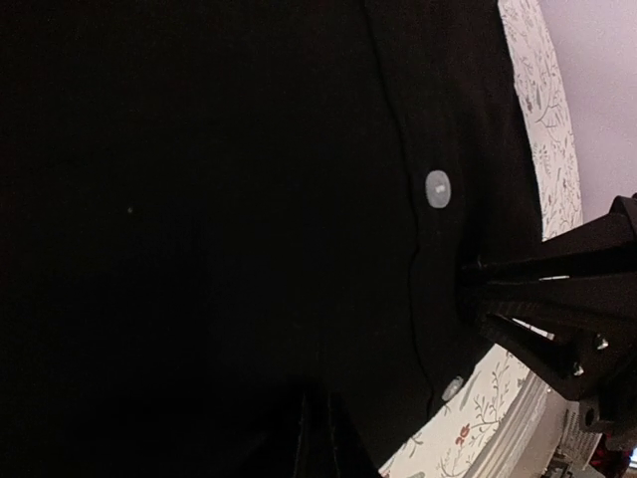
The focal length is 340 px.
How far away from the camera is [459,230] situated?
0.154 meters

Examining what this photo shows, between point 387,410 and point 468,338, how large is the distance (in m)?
0.064

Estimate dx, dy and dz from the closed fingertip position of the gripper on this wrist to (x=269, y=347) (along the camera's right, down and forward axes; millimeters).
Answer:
(-14, -18, 3)

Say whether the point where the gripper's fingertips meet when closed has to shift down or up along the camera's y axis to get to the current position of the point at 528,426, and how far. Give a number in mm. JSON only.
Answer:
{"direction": "down", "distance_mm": 182}

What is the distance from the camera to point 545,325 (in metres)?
0.128

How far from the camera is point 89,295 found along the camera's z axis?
0.068 m

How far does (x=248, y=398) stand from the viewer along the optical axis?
0.303ft

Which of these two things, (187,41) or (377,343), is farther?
(377,343)

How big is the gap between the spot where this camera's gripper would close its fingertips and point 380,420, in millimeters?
47

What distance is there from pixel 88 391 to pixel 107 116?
6.9 centimetres

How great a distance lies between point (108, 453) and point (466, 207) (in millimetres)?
176

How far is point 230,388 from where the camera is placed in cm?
9.0

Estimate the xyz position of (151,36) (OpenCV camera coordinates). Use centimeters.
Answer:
(-4.3, -5.2, 7.2)

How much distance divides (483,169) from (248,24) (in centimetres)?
13.9

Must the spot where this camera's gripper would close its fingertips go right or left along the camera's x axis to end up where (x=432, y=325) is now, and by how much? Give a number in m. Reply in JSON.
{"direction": "right", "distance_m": 0.051}

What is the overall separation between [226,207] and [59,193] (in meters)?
0.044

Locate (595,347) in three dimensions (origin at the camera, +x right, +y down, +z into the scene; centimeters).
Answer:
(11.1, 4.5, 9.8)

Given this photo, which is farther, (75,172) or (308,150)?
(308,150)

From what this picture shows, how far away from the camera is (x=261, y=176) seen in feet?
0.312

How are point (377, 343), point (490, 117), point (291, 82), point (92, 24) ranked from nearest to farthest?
point (92, 24), point (291, 82), point (377, 343), point (490, 117)

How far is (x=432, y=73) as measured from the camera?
143 millimetres

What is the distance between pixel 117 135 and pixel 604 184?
0.663 metres

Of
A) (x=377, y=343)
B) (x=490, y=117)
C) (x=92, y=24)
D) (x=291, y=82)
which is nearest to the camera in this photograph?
(x=92, y=24)

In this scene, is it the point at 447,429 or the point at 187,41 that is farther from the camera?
the point at 447,429

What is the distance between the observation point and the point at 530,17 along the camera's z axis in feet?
1.025

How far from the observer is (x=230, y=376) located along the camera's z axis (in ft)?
0.294

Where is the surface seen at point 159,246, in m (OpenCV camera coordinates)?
(-0.039, 0.003, 0.078)
